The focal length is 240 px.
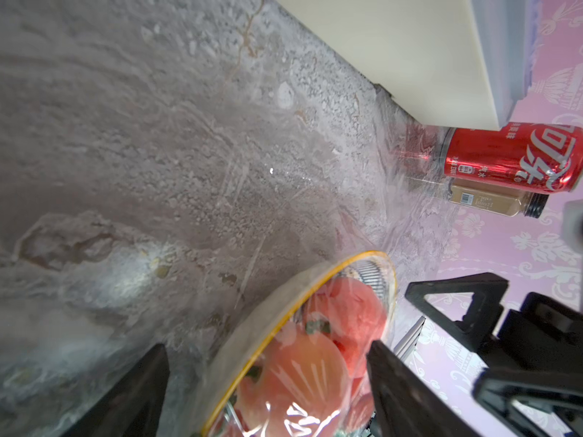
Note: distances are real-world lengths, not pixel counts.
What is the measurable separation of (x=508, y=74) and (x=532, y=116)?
0.551m

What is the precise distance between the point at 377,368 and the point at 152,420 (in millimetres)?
79

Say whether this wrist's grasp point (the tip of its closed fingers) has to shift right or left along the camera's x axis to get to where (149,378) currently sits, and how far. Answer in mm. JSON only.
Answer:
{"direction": "left", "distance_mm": 37}

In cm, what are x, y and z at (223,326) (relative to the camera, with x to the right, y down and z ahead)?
(-3.5, 5.1, 12.1)

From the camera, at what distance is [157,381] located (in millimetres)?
83

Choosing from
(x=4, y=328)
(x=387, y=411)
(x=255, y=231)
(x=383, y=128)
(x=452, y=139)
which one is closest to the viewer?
(x=4, y=328)

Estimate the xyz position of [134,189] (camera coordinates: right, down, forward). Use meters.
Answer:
(-0.050, -0.009, 0.074)

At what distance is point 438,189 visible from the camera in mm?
373

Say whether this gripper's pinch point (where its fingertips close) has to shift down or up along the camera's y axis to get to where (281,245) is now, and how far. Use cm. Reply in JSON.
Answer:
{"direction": "up", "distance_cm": 3.5}

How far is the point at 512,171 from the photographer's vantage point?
11.05 inches

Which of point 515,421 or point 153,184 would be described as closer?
point 153,184

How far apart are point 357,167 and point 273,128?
0.087 meters

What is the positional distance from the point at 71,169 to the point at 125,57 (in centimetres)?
3.2

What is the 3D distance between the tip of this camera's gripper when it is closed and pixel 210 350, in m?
0.042

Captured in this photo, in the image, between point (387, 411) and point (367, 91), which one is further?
point (367, 91)

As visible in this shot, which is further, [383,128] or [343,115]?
[383,128]

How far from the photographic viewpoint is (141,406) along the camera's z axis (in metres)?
0.072

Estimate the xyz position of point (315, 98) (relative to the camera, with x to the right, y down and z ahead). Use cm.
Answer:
(1.1, -5.7, 12.4)

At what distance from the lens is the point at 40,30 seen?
0.162ft

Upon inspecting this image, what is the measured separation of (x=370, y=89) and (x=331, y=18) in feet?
0.240

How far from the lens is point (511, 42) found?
122 mm

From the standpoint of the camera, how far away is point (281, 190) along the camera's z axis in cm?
12.5

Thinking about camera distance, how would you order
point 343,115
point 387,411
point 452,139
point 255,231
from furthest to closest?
point 452,139, point 343,115, point 255,231, point 387,411

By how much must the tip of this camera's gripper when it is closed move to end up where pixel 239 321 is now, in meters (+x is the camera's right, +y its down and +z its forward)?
(-0.020, 0.002, 0.034)

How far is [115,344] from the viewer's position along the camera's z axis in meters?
0.083

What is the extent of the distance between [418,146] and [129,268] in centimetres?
26.8

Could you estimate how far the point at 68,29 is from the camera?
0.053 metres
